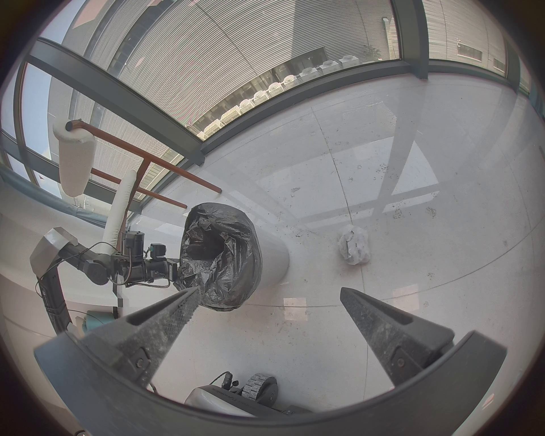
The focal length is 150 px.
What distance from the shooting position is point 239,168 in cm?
73.7

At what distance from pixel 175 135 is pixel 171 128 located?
0.189 ft

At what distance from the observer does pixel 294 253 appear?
0.474m

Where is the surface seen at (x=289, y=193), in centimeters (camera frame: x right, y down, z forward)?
(6.8, -9.7, 55.3)

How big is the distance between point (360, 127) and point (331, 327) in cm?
72.2

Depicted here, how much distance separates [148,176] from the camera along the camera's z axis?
117.5 centimetres

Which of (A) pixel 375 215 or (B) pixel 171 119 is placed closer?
(A) pixel 375 215

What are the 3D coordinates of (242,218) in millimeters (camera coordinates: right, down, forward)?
(-56, 0, 281)

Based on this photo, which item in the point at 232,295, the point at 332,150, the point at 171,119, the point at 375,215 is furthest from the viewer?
the point at 171,119

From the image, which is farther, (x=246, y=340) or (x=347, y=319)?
(x=246, y=340)

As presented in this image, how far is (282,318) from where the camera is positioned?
41.4 cm

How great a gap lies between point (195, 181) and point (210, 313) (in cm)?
60.4

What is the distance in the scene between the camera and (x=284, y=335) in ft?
1.280

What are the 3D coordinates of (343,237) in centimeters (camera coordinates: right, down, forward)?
(18.1, 4.8, 34.7)

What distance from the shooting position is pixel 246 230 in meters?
0.266

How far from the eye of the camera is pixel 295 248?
477mm

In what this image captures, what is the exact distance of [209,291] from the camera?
0.251 metres

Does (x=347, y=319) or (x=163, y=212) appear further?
(x=163, y=212)

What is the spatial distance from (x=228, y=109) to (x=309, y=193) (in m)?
0.786

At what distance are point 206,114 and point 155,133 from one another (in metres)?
0.347

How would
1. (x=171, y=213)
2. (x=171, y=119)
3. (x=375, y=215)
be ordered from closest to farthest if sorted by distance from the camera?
(x=375, y=215)
(x=171, y=119)
(x=171, y=213)

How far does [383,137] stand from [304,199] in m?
0.392

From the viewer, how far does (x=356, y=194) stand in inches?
16.82
